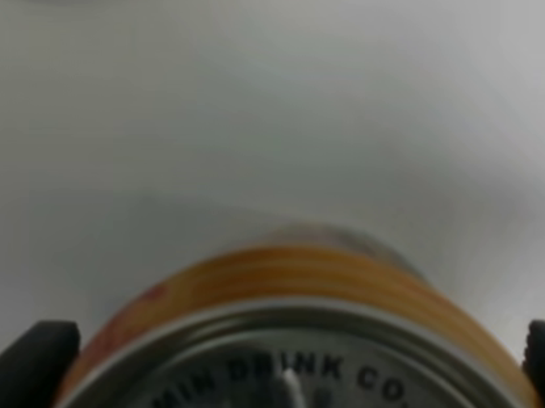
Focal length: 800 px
**Question:** Is it the surface at <359, 358> or the surface at <57, 352> that's farther from the camera?
**Answer:** The surface at <57, 352>

**Question:** The surface at <155, 17> from the surface at <359, 358>, distance? Roughly is fine.
**Answer:** 0.11 meters

**Question:** Does the surface at <260, 184> appear deeper in the image than the surface at <238, 361>?
**Answer:** Yes

**Question:** is the surface at <468, 396> closer than 0.03 meters to the camera
**Answer:** No

**Question:** Is the surface at <155, 17> at less than 0.092 meters from the camera?
**Answer:** No

**Question:** depth from camera for the surface at <394, 356>
Roughly is fine.
**Answer:** 0.08 meters

**Question:** How far is the surface at <57, 352> from the surface at <468, 396>? Roughly is fine.
**Answer:** 0.06 meters

